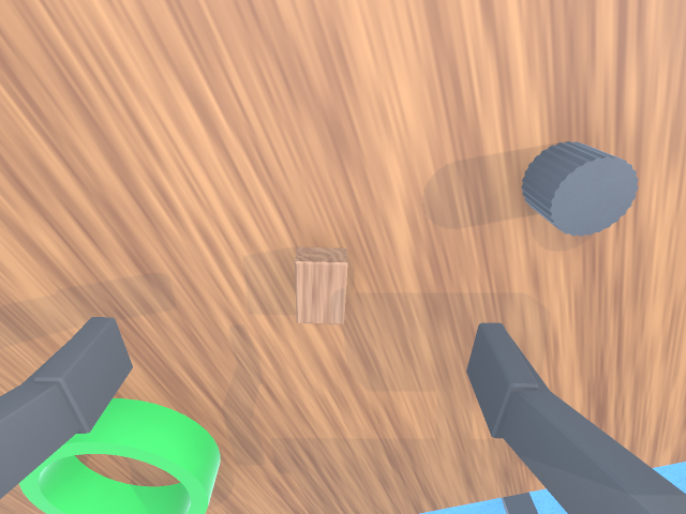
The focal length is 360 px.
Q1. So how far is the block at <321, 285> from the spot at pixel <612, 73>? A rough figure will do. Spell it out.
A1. twelve centimetres

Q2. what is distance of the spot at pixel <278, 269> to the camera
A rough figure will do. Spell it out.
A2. fifteen centimetres

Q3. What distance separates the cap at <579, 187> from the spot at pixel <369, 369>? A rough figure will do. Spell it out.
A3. twelve centimetres

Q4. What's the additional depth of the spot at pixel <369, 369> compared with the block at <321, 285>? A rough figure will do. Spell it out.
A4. four centimetres

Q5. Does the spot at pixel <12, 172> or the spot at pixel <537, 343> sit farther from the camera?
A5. the spot at pixel <537, 343>

